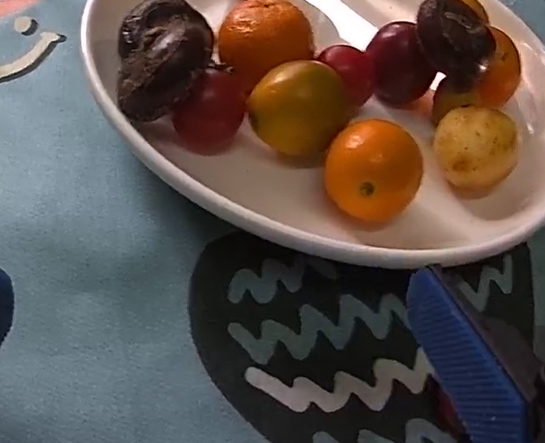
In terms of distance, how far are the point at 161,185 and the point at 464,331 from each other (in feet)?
0.45

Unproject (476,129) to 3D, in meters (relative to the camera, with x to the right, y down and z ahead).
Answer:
(0.085, -0.035, 0.193)

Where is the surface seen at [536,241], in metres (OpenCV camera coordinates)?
(0.123, 0.014, 0.210)

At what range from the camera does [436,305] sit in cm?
10.7

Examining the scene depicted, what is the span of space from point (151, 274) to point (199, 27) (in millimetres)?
93

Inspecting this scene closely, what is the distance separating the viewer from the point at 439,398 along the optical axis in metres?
0.17

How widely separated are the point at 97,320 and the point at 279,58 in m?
0.13

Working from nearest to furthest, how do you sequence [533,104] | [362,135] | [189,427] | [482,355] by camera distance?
[482,355], [189,427], [362,135], [533,104]

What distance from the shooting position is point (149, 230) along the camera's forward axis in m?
0.18

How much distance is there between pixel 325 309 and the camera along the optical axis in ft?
0.59

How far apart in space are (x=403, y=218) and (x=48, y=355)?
14.3cm

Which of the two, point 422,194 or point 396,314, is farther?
point 422,194

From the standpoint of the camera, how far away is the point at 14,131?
7.72 inches

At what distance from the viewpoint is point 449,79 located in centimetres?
21.0

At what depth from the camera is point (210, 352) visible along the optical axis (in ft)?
0.54

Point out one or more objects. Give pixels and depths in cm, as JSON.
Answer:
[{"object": "white oval plate", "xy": [126, 106], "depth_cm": 17.2}]

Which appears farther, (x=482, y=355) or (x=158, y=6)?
(x=158, y=6)

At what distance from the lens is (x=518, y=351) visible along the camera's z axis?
0.283 ft
